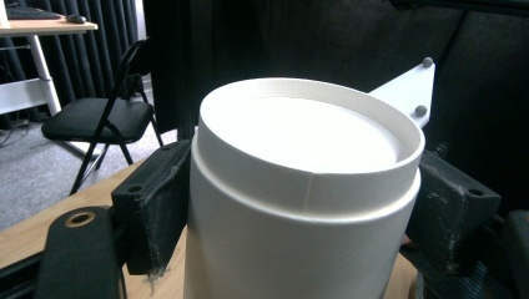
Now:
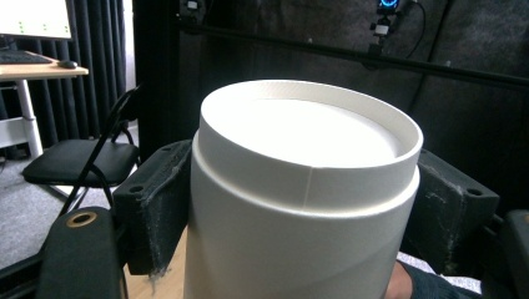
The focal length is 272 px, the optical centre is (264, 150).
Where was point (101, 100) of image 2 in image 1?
[115, 61]
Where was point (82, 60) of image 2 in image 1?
[93, 18]
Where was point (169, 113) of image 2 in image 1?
[182, 70]
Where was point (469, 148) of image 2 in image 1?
[511, 98]
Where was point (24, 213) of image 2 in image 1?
[50, 171]
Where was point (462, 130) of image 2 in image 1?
[504, 76]
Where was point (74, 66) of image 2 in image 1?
[83, 21]
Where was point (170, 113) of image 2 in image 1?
[183, 70]
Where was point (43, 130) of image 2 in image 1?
[60, 92]
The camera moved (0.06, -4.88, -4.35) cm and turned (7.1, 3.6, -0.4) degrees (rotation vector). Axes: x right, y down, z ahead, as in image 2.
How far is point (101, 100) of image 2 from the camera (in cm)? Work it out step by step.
Match in image 1: (115, 61)
Lens distortion: small
Without the rotation = (115, 61) rotated by (-7.1, -3.6, 0.4) degrees = (98, 93)
Shift in y = 93 - 100 = -7 px, too small to triangulate
Depth ~ 219.5 cm
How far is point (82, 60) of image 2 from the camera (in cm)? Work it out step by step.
Match in image 1: (93, 18)
Lens distortion: small
Without the rotation = (93, 18) rotated by (-7.1, -3.6, 0.4) degrees = (79, 52)
Shift in y = 52 - 60 = -8 px, too small to triangulate
Depth ~ 199.4 cm
